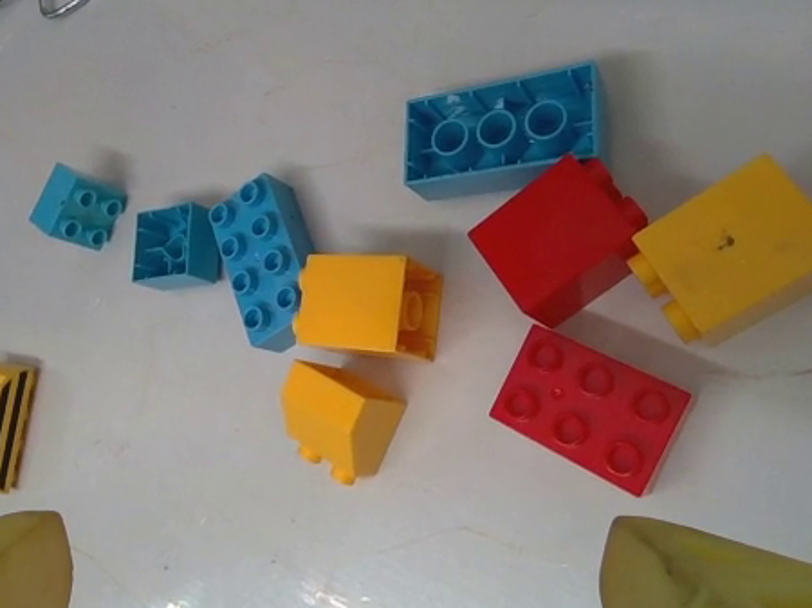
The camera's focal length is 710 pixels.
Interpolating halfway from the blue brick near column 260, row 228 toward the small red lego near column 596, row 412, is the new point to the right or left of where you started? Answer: right
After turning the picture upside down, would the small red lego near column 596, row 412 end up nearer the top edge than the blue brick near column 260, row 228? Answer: yes
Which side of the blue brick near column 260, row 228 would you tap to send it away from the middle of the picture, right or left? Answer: right
